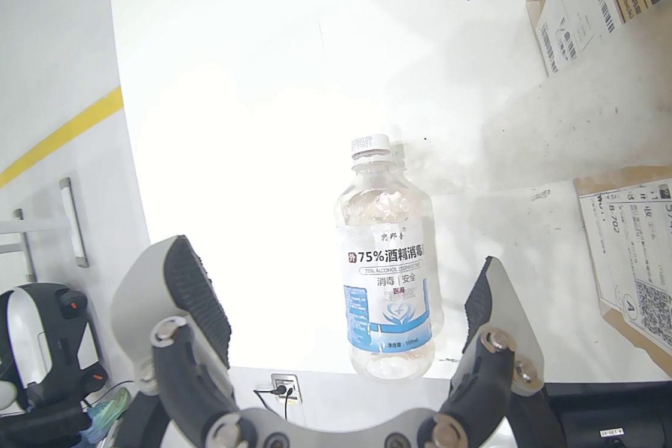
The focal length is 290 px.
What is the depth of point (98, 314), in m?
1.44
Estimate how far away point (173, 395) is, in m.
0.07
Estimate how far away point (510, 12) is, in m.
0.19
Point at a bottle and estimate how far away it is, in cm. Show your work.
Pixel: (384, 217)
Edges: (376, 134), (400, 379)
Span in the image = √((400 − 376)² + (379 − 134)²) = 246 px
True span ≈ 17.4 cm
Depth = focal length × true span / span in the image = 290 × 17.4 / 246 = 20.5 cm
